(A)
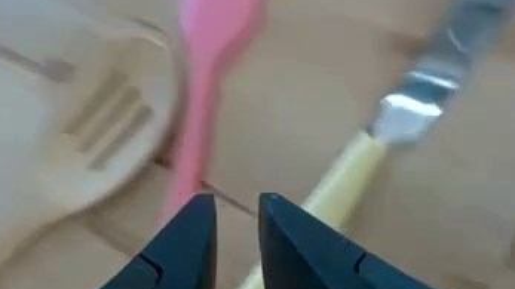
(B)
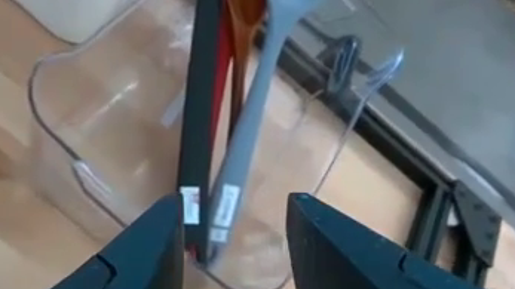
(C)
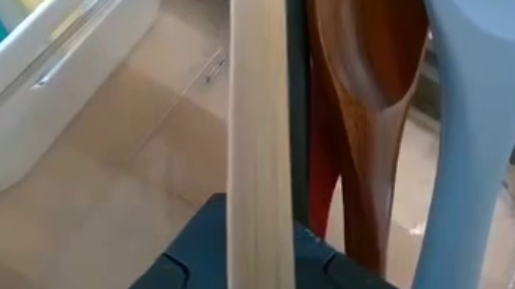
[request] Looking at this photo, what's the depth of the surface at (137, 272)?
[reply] ~6.5 in.
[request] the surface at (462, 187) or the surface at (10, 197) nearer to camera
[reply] The surface at (462, 187).
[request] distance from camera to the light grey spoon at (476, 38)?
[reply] ~4.2 in.
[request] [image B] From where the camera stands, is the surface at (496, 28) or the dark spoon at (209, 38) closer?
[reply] The dark spoon at (209, 38).
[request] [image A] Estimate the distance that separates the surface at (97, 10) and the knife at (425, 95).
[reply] ~6.3 in.
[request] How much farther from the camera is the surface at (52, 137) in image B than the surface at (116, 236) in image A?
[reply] 4.3 in.
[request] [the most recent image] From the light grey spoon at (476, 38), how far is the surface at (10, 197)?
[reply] ~5.9 in.
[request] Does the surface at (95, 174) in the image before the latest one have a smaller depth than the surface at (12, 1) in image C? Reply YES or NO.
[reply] NO.
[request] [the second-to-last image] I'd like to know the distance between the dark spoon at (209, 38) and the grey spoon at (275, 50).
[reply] ~1.9 in.
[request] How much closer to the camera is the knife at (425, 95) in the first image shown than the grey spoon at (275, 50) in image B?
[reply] 6.6 in.
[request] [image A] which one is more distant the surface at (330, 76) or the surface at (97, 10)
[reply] The surface at (97, 10).
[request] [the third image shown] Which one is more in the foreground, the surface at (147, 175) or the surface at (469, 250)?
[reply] The surface at (469, 250).
